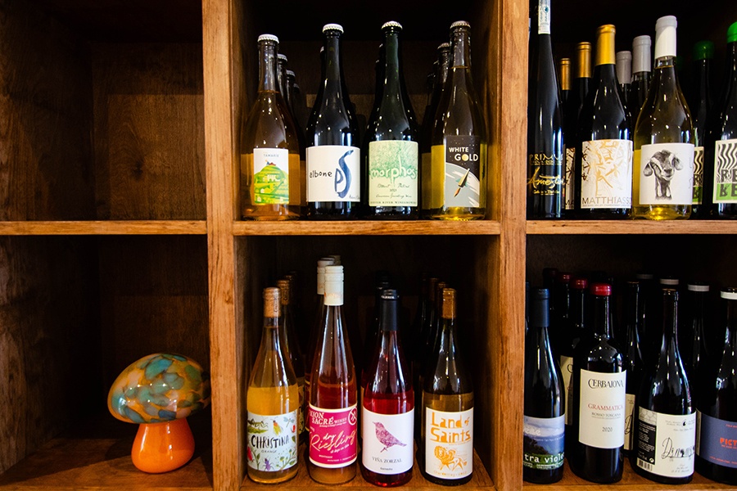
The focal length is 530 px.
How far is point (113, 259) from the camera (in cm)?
108.7
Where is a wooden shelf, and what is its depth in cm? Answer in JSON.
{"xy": [363, 227], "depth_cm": 75.0}
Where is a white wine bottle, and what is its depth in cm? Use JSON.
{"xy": [663, 138], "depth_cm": 89.1}
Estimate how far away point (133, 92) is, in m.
1.067
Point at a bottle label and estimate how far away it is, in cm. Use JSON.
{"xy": [602, 409], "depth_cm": 81.1}
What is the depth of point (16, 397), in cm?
86.2
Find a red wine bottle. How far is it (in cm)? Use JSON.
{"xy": [598, 396], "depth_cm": 81.1}
